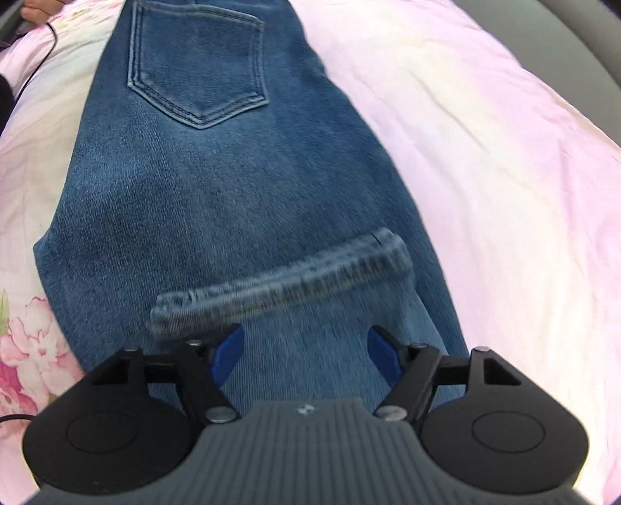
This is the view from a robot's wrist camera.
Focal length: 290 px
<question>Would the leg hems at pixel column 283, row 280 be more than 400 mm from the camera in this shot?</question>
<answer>no</answer>
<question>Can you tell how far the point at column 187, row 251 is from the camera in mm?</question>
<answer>~168 mm</answer>
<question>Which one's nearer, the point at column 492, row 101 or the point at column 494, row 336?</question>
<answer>the point at column 494, row 336</answer>
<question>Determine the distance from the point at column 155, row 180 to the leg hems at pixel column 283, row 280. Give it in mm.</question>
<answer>~112 mm</answer>
